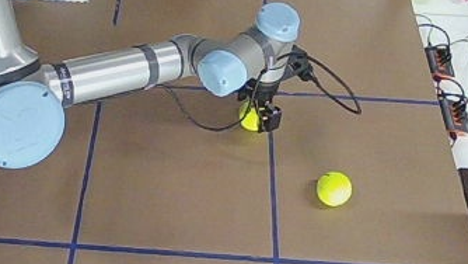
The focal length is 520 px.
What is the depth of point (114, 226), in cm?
104.4
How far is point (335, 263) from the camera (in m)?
1.002
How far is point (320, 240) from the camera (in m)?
1.027
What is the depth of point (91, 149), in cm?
115.0
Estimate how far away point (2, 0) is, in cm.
63.5
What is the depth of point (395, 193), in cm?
108.5
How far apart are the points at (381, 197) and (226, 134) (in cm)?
35.1
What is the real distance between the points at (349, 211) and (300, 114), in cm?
24.8
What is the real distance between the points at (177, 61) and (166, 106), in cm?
28.6
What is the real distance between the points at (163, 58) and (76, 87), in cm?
17.2
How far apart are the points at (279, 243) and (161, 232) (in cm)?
23.5
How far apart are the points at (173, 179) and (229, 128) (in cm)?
18.1
